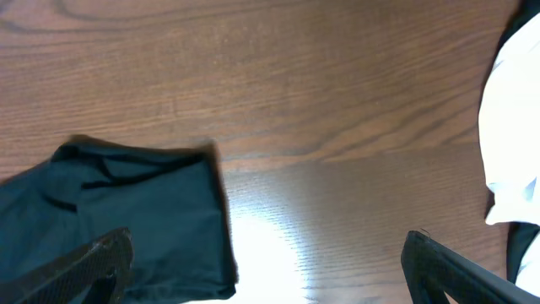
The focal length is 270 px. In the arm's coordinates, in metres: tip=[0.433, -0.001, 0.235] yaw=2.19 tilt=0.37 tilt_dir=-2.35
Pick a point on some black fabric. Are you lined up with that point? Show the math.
Black fabric: at (104, 188)
Going straight down, the gripper lands at: (281, 167)
Gap right in the picture ≈ -0.227 m
Gap up in the picture ≈ -0.030 m
Picture right, in the arm's axes = (cos(yaw), sin(yaw)) = (cos(2.19), sin(2.19)) = (-0.580, 0.814)
Picture up, in the arm's axes = (-sin(yaw), cos(yaw)) = (-0.814, -0.580)
Move = gap right × picture right + gap up × picture up = -0.227 × (-0.580, 0.814) + (-0.030) × (-0.814, -0.580) = (0.156, -0.167) m
Target = tip + move = (0.433, -0.001) + (0.156, -0.167) = (0.589, -0.168) m
Distance to move = √(0.156² + (-0.167)²) = 0.229 m
Lined up (within 0.02 m)? 0.229 ≥ 0.02, so no
